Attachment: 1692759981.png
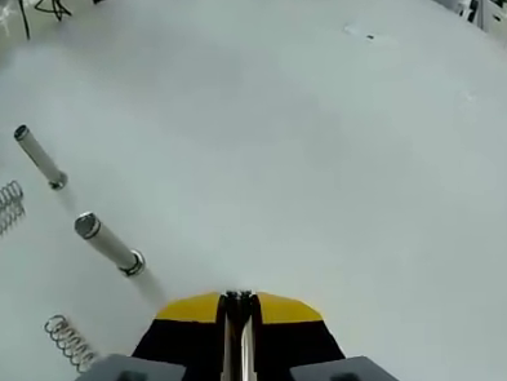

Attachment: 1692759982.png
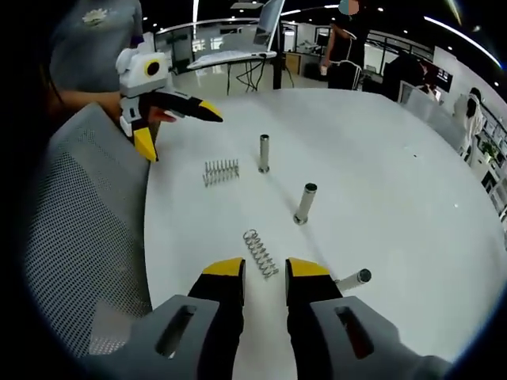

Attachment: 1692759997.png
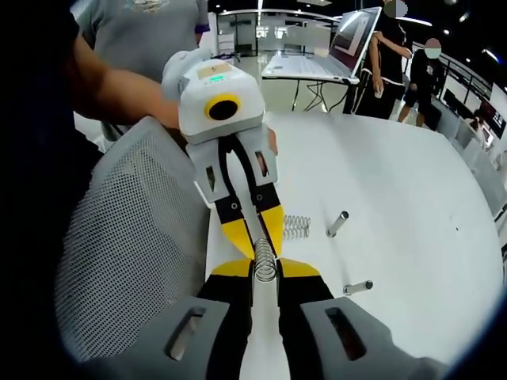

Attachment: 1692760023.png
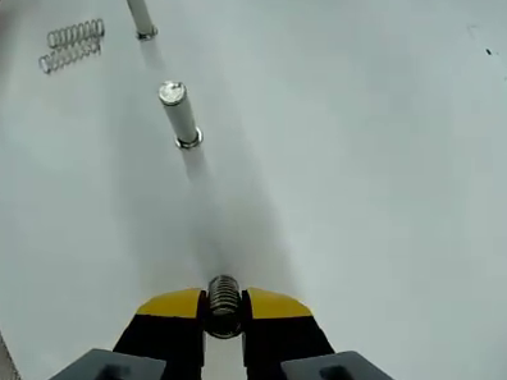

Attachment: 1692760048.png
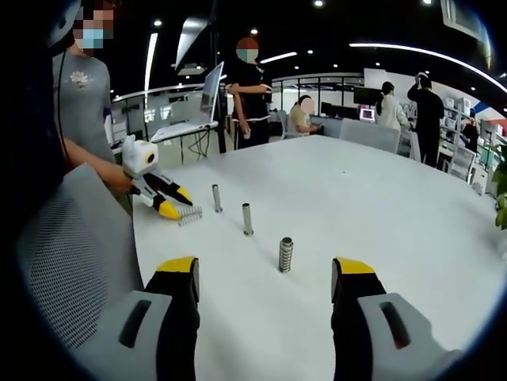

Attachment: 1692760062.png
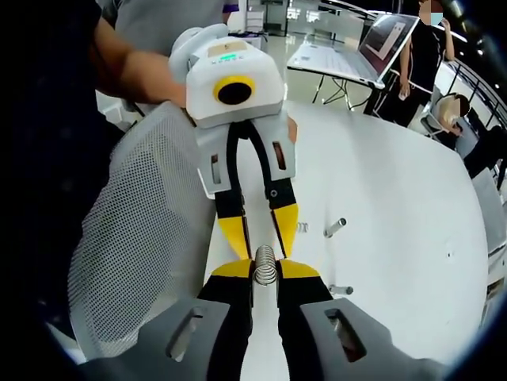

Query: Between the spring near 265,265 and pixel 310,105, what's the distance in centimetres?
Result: 49.6
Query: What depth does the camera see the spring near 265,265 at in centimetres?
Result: 10.7
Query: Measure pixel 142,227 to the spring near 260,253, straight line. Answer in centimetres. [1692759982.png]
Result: 17.8
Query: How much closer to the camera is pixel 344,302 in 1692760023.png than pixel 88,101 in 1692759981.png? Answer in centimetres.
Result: 7.3
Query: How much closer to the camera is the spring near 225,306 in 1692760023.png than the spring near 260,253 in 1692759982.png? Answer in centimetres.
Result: 5.9
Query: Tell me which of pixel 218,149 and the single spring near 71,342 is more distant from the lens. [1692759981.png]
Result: pixel 218,149
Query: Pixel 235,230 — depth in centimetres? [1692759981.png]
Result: 16.4
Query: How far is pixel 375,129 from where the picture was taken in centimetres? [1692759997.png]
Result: 44.2
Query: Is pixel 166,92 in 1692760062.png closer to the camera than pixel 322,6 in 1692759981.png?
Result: Yes.
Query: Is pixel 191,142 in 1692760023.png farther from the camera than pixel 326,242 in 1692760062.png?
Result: No.
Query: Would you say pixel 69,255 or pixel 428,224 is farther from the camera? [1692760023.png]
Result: pixel 428,224
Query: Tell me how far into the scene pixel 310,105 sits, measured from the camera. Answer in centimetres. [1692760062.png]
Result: 46.1
